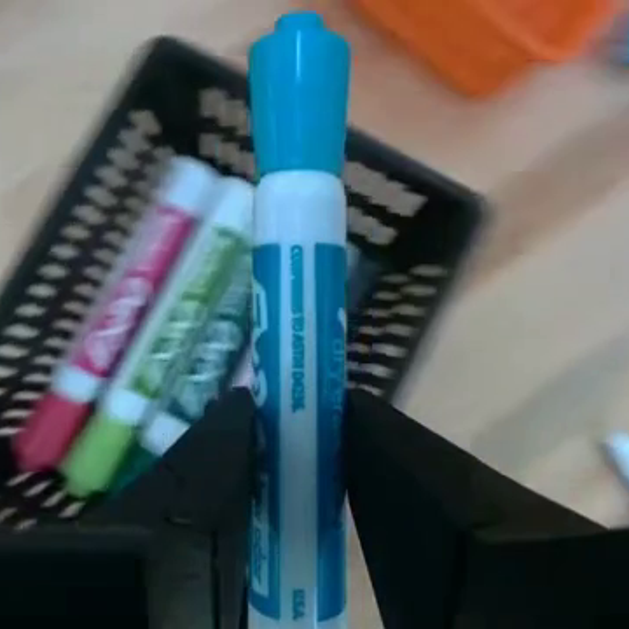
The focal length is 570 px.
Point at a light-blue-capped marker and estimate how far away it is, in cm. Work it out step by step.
Pixel: (303, 55)
Edge pixels: (253, 320), (344, 320)
Apparent size = 344 − 253 = 91 px
Real size ≈ 1.6 cm
Depth = focal length × real size ÷ apparent size = 570 × 1.6 ÷ 91 = 10.0 cm
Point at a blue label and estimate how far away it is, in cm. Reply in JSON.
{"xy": [329, 252], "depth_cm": 9.8}
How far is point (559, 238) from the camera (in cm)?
21.5
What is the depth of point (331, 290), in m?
0.097
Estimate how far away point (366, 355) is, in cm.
18.4
